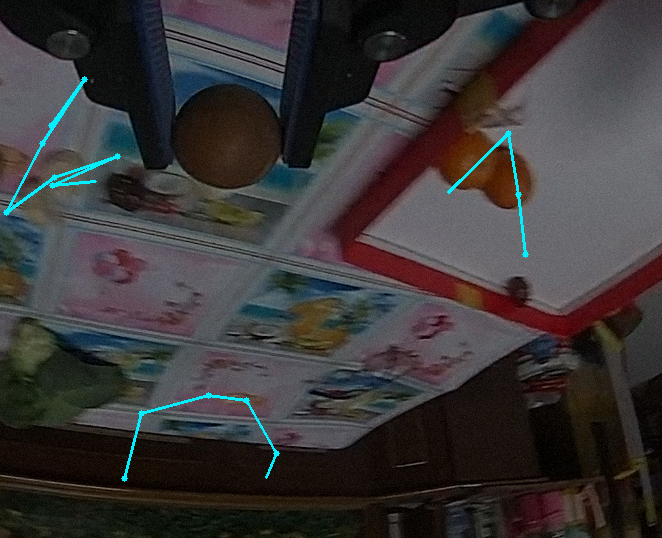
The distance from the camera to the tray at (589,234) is 398 mm.
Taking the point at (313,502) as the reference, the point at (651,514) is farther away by 310 mm.
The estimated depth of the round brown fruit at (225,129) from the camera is 103 mm.
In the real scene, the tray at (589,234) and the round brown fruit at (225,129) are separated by 367 mm, point to point.
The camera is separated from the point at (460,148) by 287 mm.
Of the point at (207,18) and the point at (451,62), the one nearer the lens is the point at (207,18).
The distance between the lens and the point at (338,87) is 89 mm.
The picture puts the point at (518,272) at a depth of 434 mm.
